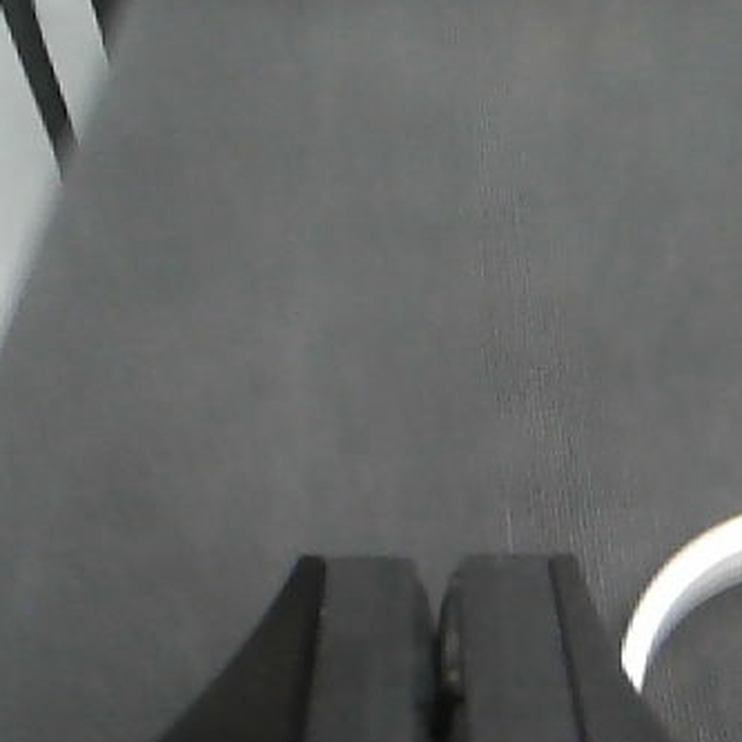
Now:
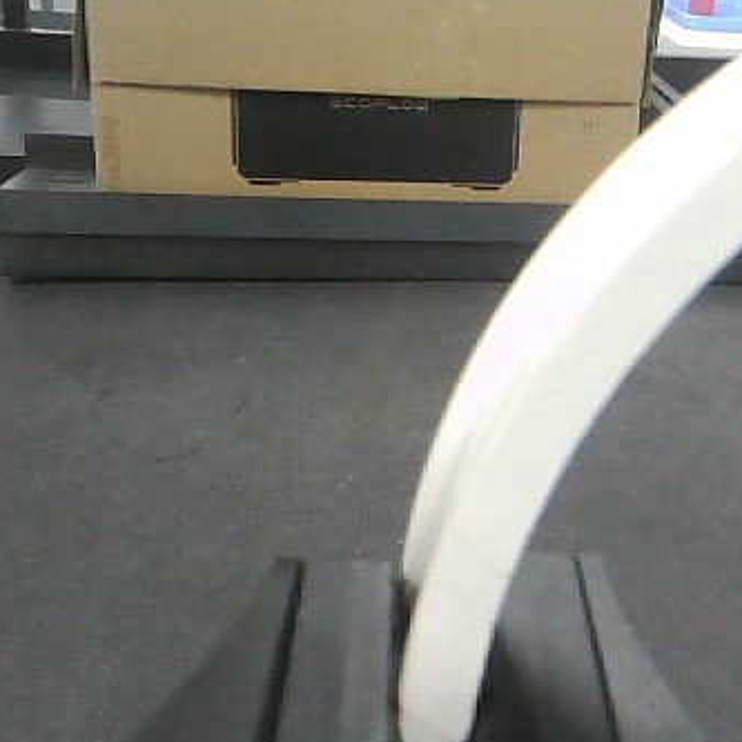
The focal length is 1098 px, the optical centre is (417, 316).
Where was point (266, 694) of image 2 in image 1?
on the gripper
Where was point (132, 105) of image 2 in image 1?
out of view
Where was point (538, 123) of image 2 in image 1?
out of view
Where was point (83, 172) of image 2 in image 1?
out of view
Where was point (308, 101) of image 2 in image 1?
out of view
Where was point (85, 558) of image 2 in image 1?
[289, 205]
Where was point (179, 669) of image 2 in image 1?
[391, 320]
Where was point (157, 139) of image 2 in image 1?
out of view
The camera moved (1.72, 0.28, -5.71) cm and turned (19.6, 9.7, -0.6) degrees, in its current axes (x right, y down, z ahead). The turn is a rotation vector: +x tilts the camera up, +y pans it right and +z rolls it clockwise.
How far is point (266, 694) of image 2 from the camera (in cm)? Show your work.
Same point in image 1: it moves with the camera, so can't triangulate
Estimated depth ~ 8.4 cm
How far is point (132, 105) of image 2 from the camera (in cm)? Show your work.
Same point in image 1: out of view, so can't triangulate
Estimated depth ~ 88.5 cm
